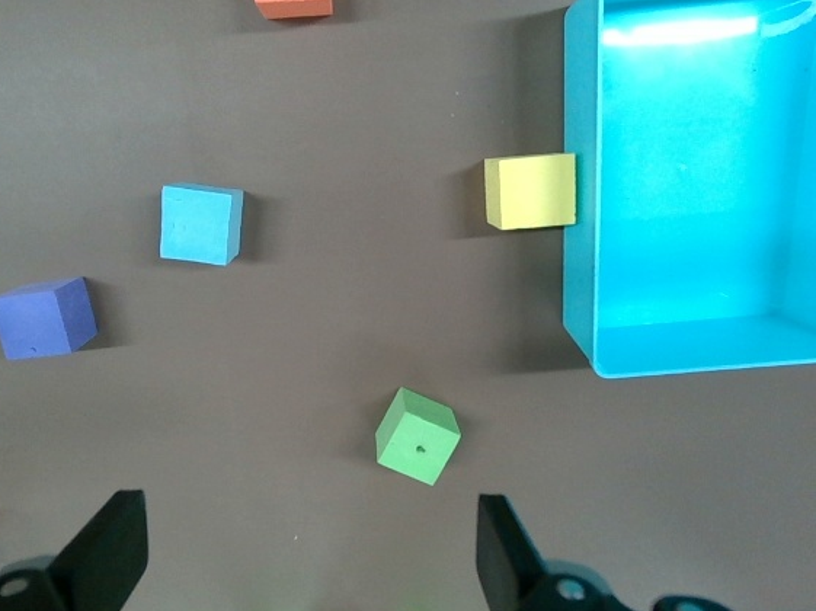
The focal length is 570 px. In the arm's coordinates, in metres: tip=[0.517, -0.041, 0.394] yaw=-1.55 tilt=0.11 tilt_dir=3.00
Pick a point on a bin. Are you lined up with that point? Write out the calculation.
Bin: pixel (585, 243)
Going straight down, the gripper lands at: (346, 270)
Gap right in the picture ≈ 0.205 m
Gap up in the picture ≈ 0.033 m
Picture right, in the arm's axes = (cos(yaw), sin(yaw)) = (cos(-1.55), sin(-1.55)) = (0.021, -1.000)
Picture up, in the arm's axes = (-sin(yaw), cos(yaw)) = (1.000, 0.021)
Move = gap right × picture right + gap up × picture up = 0.205 × (0.021, -1.000) + 0.033 × (1.000, 0.021) = (0.037, -0.204) m
New position = tip + move = (0.517, -0.041) + (0.037, -0.204) = (0.554, -0.245) m
Length of the move = √(0.037² + (-0.204)²) = 0.207 m
Lined up (within 0.02 m)? 0.207 ≥ 0.02, so no
